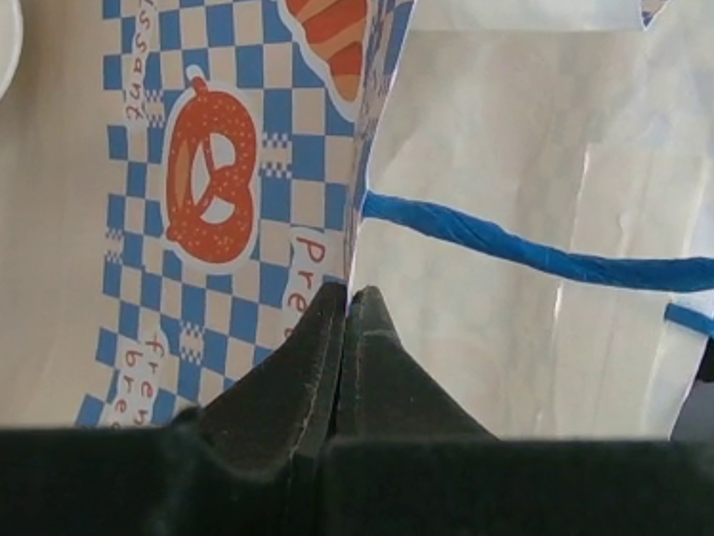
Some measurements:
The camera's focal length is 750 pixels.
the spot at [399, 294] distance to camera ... 27cm.
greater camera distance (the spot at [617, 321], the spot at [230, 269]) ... The spot at [617, 321].
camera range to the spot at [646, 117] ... 24cm.
